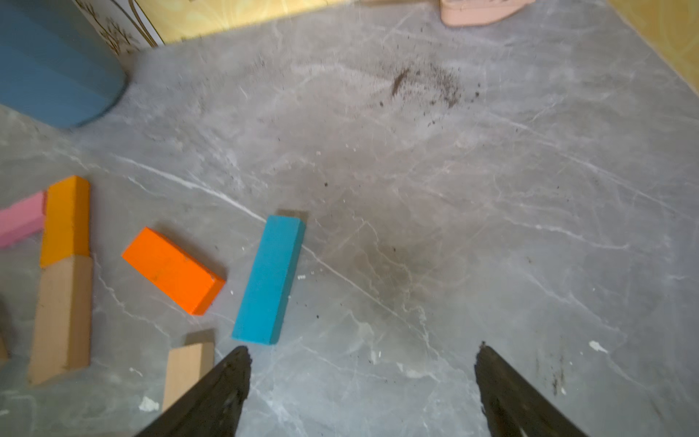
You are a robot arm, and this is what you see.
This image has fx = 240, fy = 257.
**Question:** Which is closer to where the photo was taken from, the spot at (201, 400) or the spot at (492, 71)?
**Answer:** the spot at (201, 400)

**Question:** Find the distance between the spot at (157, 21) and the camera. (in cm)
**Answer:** 34.6 cm

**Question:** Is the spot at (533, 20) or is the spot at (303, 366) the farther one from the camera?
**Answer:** the spot at (533, 20)

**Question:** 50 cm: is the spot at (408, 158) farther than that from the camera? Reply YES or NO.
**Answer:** NO

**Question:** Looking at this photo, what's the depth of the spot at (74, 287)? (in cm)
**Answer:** 20.2 cm

